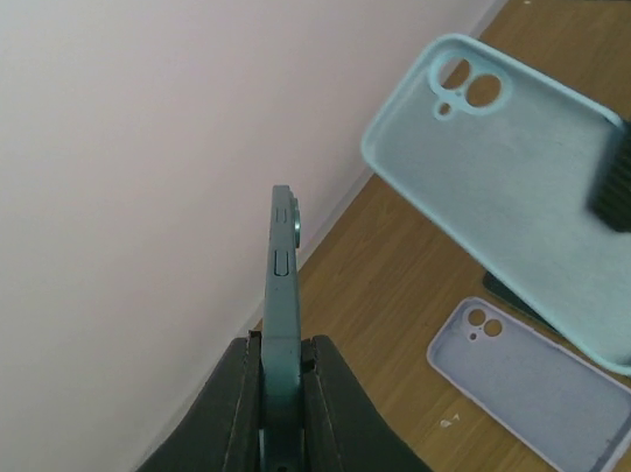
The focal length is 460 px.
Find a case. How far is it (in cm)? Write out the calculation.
Location: (560, 406)
Edges: (506, 428), (562, 347)
Span in the image = √((562 - 506)² + (428 - 347)²) = 98 px
Physical span ≈ 7.6 cm
Depth = focal length · physical span / span in the image = 460 · 7.6 / 98 = 35.7 cm
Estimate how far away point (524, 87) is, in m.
0.193
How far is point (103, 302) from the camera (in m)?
0.510
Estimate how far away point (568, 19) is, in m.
0.523
